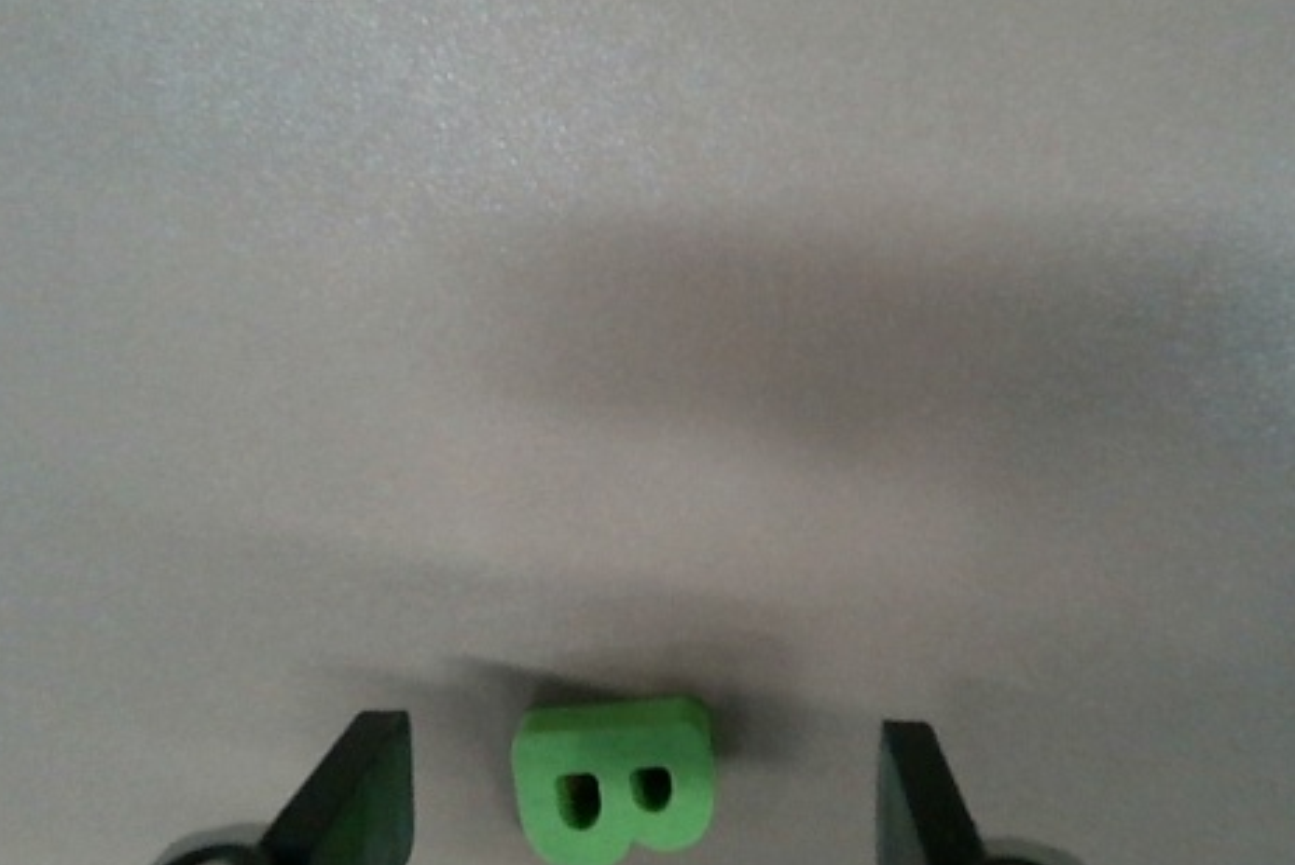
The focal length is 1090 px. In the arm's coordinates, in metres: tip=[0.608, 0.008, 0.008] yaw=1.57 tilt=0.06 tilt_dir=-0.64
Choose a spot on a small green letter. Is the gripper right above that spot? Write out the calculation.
Small green letter: pixel (611, 776)
Going straight down, the gripper lands at: (645, 780)
Gap right in the picture ≈ -0.005 m
Gap up in the picture ≈ 0.000 m
Picture right, in the arm's axes = (cos(yaw), sin(yaw)) = (cos(1.57), sin(1.57)) = (0.001, 1.000)
Picture up, in the arm's axes = (-sin(yaw), cos(yaw)) = (-1.000, 0.001)
Move = gap right · picture right + gap up · picture up = -0.005 · (0.001, 1.000) + 0.000 · (-1.000, 0.001) = (0.000, -0.005) m
New position = tip + move = (0.608, 0.008) + (0.000, -0.005) = (0.608, 0.003) m
Distance to move = √(0.000² + (-0.005)²) = 0.005 m
Lined up (within 0.02 m)? 0.005 < 0.02, so yes
